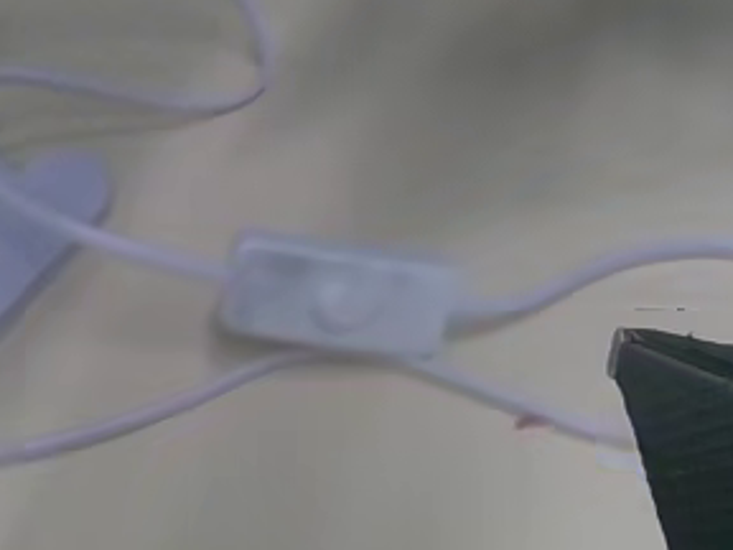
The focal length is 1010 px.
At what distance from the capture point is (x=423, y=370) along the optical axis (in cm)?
26.0

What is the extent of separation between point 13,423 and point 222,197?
0.312 feet

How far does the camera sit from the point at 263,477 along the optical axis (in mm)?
236

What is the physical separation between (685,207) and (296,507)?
154mm

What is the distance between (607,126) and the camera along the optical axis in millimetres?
336

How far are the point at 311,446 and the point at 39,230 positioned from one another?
0.098 meters

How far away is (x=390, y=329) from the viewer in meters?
0.267

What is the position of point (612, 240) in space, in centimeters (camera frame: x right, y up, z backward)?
(6.8, 1.0, -30.0)

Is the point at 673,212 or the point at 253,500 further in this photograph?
the point at 673,212

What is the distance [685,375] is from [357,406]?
0.532 feet

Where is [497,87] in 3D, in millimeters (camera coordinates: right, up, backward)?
(42, 62, -346)

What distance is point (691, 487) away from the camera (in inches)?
3.67

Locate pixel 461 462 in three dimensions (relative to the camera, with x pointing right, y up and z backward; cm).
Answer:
(2.2, -4.4, -24.4)

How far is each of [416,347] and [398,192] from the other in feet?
0.197

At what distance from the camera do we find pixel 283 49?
354 millimetres

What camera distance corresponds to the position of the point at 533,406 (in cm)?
25.6

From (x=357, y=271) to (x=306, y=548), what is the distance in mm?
83

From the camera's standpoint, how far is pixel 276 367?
0.257m

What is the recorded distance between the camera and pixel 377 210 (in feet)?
0.981
